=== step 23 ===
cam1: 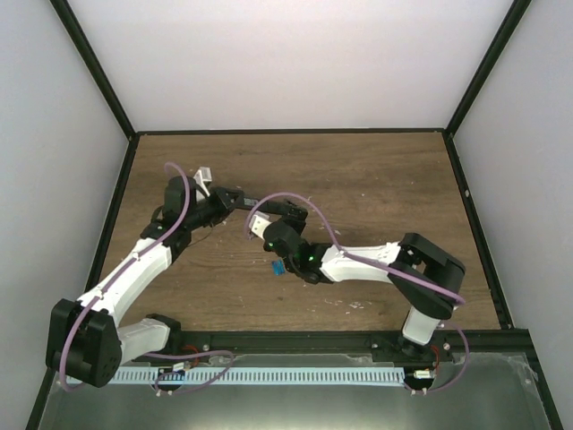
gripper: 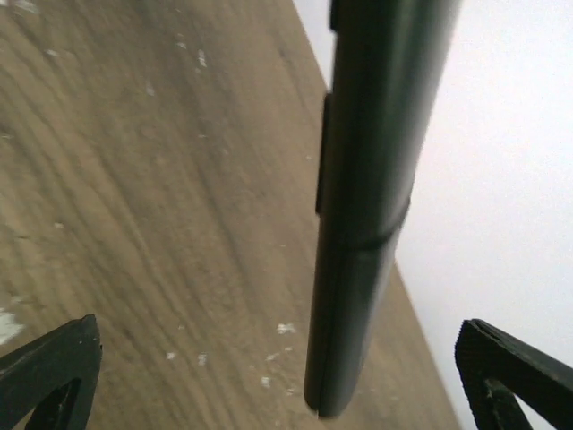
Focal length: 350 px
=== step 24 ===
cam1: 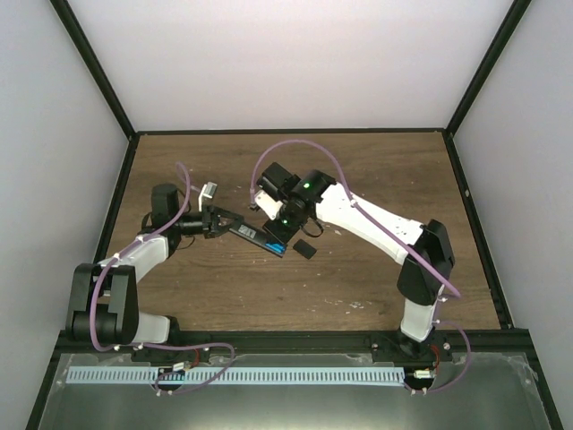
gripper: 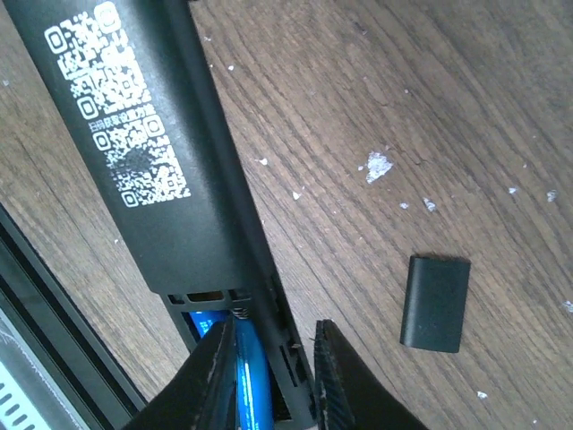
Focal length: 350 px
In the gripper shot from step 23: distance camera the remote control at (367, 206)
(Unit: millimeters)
Around 52mm.

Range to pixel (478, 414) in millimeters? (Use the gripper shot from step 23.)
Estimated at 85mm.

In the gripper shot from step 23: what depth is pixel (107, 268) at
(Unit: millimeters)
That's 186mm.

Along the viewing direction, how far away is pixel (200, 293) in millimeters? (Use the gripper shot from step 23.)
Pixel (200, 293) sits about 231mm away.

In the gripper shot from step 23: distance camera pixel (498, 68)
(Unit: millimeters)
It's roughly 420mm from the lens.

